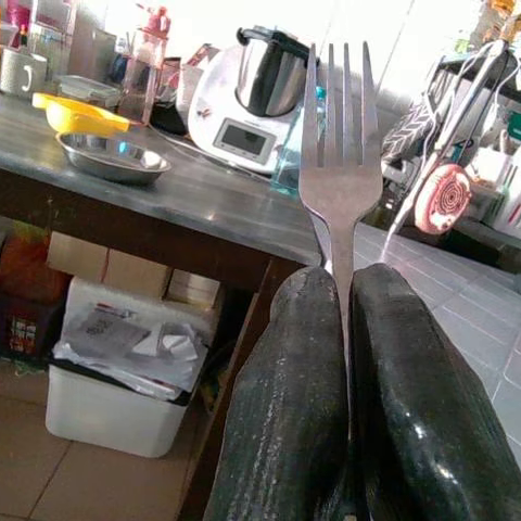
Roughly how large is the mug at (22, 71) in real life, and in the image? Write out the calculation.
Real size ≈ 8.3 cm
Endpoints: (19, 95), (25, 52)
Apparent size = √((25 − 19)² + (95 − 52)²) = 43 px
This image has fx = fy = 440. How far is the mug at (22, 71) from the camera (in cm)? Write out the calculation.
Depth = focal length × real size / apparent size = 440 × 8.3 / 43 = 84.9 cm
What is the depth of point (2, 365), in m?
1.162
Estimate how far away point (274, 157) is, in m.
0.979
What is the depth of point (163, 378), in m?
0.966
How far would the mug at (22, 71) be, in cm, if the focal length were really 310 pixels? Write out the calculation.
Depth = focal length × real size / apparent size = 310 × 8.3 / 43 = 59.8 cm
